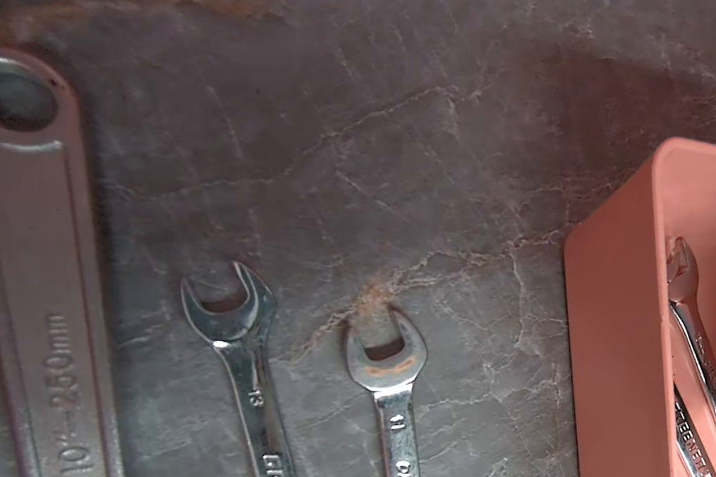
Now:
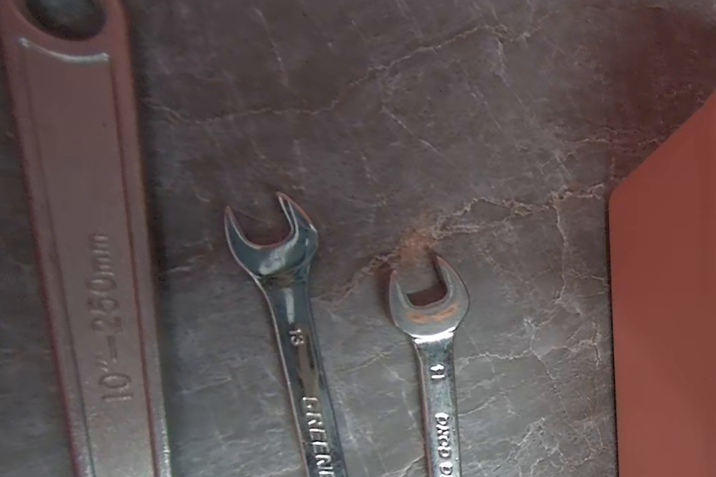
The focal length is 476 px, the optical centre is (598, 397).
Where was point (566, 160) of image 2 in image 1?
[521, 209]
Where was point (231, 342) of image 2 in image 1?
[190, 406]
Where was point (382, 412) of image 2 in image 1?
[344, 464]
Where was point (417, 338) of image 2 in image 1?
[376, 391]
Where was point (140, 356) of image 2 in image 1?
[99, 429]
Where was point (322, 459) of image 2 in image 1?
out of view
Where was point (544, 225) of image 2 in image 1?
[501, 273]
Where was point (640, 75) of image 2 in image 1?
[591, 123]
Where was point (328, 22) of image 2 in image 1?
[280, 95]
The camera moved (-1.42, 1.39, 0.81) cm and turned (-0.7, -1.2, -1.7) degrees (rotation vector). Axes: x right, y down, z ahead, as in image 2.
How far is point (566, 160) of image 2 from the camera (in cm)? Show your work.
Match in image 1: (521, 209)
Lens distortion: small, but non-square pixels can throw off triangulation
Depth by eye ≈ 21.0 cm
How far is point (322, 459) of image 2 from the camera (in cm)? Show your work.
Match in image 1: out of view, so can't triangulate
Depth by eye ≈ 16.7 cm
